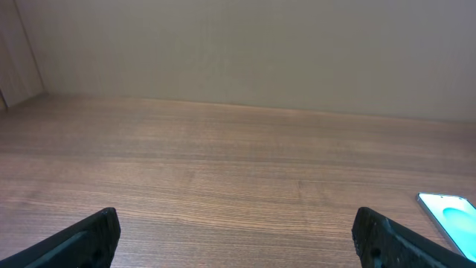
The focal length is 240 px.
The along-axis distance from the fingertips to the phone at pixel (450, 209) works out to 7.3 inches.
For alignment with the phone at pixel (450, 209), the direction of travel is right.
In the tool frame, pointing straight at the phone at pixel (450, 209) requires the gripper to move down.
